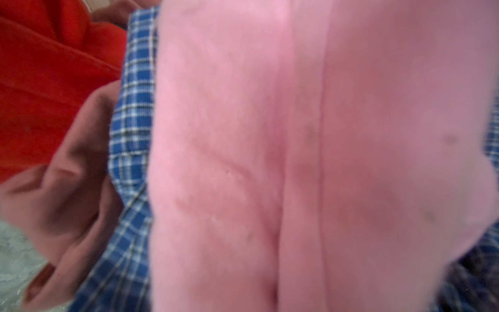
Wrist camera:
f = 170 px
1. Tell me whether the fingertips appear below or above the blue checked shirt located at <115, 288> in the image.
above
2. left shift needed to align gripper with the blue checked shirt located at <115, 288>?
yes
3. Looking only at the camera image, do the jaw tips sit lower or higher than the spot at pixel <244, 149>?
lower
